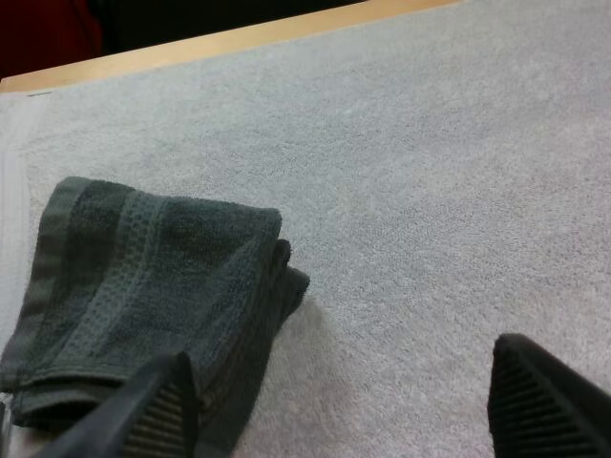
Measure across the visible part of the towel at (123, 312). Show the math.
True size ≈ 14.9 cm
Opposite edges: (25, 297), (273, 337)
Size in the image = sqrt((273 - 25)^2 + (337 - 297)^2) = 251 px
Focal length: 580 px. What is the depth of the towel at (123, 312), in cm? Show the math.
Depth = focal length * true size / size in the image = 580 * 14.9 / 251 = 34.4 cm
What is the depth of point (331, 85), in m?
0.583
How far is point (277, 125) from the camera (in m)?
0.547
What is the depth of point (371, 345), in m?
0.372
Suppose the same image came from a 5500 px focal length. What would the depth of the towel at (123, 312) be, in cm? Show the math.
Depth = focal length * true size / size in the image = 5500 * 14.9 / 251 = 326.5 cm
